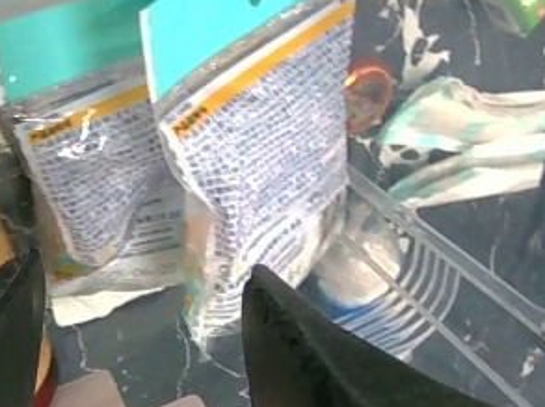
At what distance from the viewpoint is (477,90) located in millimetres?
279

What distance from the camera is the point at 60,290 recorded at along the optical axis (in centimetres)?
18.5

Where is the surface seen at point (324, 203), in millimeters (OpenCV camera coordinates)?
(13, 0, 197)

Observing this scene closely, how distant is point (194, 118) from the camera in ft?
0.515

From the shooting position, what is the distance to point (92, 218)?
0.551 feet

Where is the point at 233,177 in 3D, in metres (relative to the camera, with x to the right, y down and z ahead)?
(-0.009, -0.006, 0.171)

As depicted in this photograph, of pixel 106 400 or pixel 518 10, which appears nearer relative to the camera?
pixel 106 400

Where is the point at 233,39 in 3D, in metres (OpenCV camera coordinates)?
(-0.008, -0.035, 0.158)

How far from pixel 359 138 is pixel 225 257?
0.094 m

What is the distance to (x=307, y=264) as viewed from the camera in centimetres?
20.7

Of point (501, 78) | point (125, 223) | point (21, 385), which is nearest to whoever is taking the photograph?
point (21, 385)

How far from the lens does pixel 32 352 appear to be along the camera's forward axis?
13.1cm

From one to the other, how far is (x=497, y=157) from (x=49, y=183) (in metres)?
0.193

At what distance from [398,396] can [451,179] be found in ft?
0.704

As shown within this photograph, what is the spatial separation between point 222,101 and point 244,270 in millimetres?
47

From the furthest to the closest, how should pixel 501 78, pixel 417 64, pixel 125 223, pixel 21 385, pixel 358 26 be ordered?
1. pixel 501 78
2. pixel 417 64
3. pixel 358 26
4. pixel 125 223
5. pixel 21 385

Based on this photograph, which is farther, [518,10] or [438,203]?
[438,203]

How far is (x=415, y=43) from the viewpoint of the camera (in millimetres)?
248

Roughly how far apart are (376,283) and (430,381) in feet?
0.467

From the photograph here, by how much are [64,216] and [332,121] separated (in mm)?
71

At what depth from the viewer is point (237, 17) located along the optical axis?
157 millimetres

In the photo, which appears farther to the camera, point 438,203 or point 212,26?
point 438,203

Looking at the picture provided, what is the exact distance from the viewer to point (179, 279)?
0.669 ft
